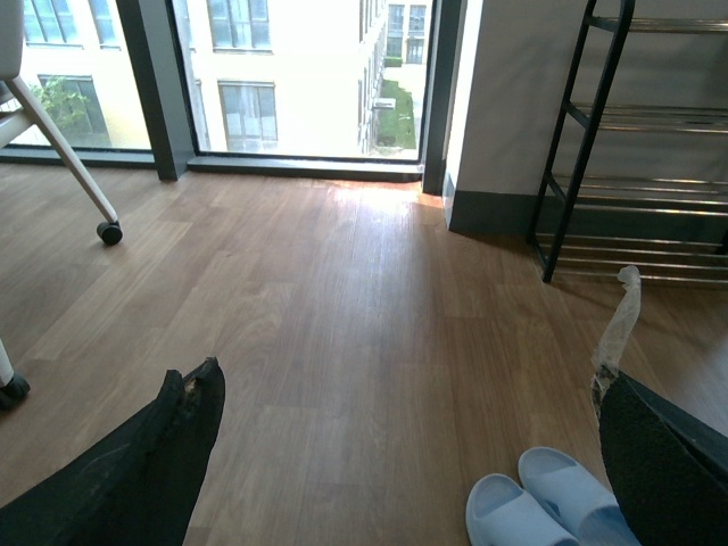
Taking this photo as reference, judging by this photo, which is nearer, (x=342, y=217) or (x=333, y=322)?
(x=333, y=322)

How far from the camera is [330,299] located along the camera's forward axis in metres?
0.958

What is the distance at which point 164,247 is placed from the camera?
1.173 m

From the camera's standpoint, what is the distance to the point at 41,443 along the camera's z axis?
0.656 metres

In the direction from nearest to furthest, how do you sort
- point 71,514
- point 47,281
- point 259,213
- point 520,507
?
point 71,514, point 520,507, point 47,281, point 259,213

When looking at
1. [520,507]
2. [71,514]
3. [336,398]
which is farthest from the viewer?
[336,398]

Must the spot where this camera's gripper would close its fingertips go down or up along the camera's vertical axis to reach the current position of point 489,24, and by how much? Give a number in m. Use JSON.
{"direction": "up", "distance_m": 0.566}

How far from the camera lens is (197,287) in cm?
100.8

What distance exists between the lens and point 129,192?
1.502m

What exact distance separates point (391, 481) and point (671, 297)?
0.739 meters

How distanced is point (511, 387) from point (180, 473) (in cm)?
74.0

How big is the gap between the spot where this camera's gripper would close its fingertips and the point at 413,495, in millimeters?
571

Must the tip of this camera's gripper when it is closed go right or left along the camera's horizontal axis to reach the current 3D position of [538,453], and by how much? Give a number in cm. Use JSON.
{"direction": "right", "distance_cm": 23.1}

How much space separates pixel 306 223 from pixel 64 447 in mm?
800

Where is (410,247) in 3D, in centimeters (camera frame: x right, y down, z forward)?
(11.7, -8.1, 115.5)

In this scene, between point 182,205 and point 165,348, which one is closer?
point 165,348

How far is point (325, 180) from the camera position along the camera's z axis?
158.1cm

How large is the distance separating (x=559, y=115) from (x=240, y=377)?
89.4 cm

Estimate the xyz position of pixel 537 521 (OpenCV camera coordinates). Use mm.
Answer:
(203, 283, 527)

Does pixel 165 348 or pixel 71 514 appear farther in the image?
pixel 165 348

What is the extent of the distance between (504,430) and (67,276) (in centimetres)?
100.4

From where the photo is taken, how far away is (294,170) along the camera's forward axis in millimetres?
1569

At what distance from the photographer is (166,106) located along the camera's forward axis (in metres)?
1.419

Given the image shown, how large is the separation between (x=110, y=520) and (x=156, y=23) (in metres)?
1.597

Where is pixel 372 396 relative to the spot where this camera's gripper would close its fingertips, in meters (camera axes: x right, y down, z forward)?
(0.005, 0.168, 0.635)

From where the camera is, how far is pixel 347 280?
3.360 ft

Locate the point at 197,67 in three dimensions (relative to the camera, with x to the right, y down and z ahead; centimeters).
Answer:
(-57.0, -72.6, 154.5)
